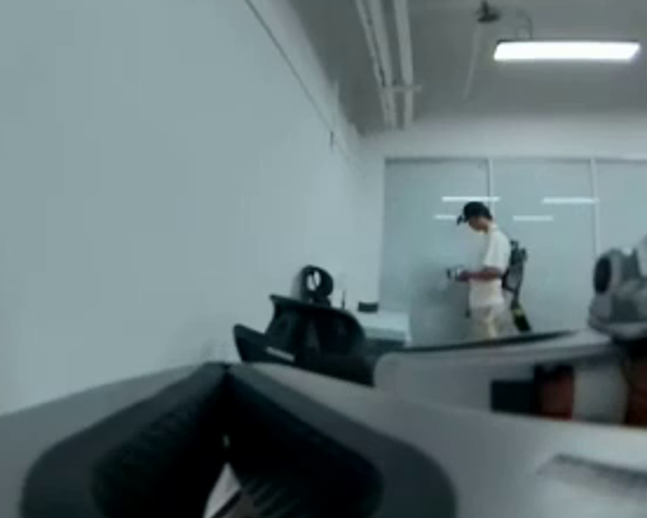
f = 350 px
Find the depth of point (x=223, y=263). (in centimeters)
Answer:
127.4cm.
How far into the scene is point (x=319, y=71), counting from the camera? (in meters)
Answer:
2.447m.
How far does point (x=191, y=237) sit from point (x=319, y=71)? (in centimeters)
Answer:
197.6cm.
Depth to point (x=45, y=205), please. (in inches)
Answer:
20.5in.
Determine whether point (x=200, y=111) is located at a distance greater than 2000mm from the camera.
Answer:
No.
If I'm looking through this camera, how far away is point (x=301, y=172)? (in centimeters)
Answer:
206.9cm.
